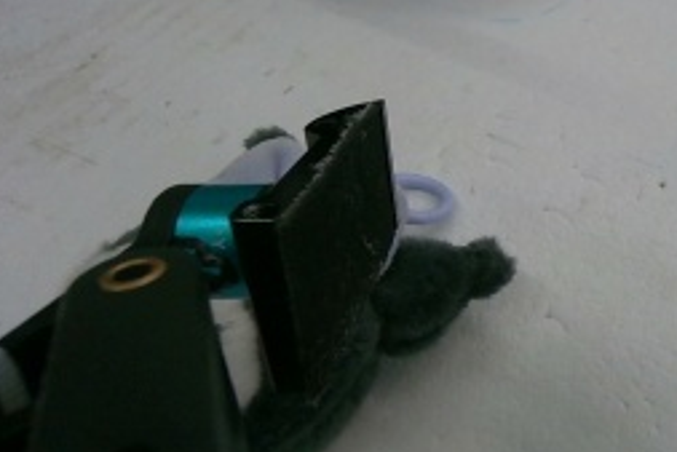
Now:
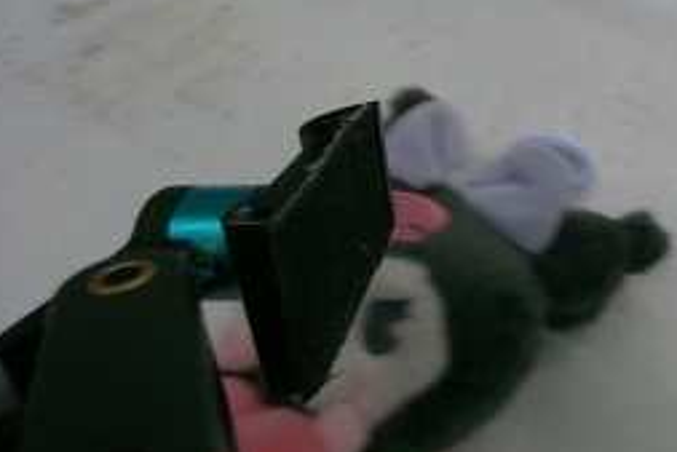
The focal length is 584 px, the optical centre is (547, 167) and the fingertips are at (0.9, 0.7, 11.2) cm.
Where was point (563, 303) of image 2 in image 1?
[396, 328]
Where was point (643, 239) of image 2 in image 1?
[485, 264]
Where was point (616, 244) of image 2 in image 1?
[458, 270]
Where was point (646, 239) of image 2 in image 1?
[487, 264]
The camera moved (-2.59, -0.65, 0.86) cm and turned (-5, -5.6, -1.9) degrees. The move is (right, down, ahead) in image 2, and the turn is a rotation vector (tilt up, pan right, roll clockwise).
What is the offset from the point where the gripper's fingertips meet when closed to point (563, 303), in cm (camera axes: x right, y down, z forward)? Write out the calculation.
Same point in image 1: (396, 328)
Lens distortion: small
With the camera's turn undone = (396, 328) rotated by (5, 5.6, 1.9) degrees = (454, 268)
Shift in x = 454 - 563 = -109 px
Pixels from centre = 454 - 547 = -93 px
Depth = (focal length × move right - pixels from centre × move ahead) / shift = (584 × (-2.59) - (-93) × 0.86) / (-109) = (-1512.56 - (-79.98)) / (-109) = -1432.58 / (-109) = 13.1 cm
Right of the camera = (x - centre x) × depth / focal length = (563 - 547) × 13.1 / 584 = 0.4 cm
Down from the camera = (y - centre y) × depth / focal length = (303 - 167) × 13.1 / 584 = 3.1 cm
From the fingertips = (right, down, depth) - fingertips = (0.4, 3.1, 13.1) - (0.9, 0.7, 11.2) = (-0.5, 2.4, 1.9) cm
Between the fingers? no
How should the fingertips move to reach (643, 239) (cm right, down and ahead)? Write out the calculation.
Same point in image 1: (485, 264)
Lens distortion: small
With the camera's turn undone = (485, 264) rotated by (5, 5.6, 1.9) degrees = (540, 211)
Shift in x = 540 - 643 = -103 px
Pixels from centre = 540 - 547 = -7 px
Depth = (focal length × move right - pixels from centre × move ahead) / shift = (584 × (-2.59) - (-7) × 0.86) / (-103) = (-1512.56 - (-6.02)) / (-103) = -1506.54 / (-103) = 14.6 cm
Right of the camera = (x - centre x) × depth / focal length = (643 - 547) × 14.6 / 584 = 2.4 cm
Down from the camera = (y - centre y) × depth / focal length = (239 - 167) × 14.6 / 584 = 1.8 cm
From the fingertips = (right, down, depth) - fingertips = (2.4, 1.8, 14.6) - (0.9, 0.7, 11.2) = (1.5, 1.1, 3.4) cm
Between the fingers? no
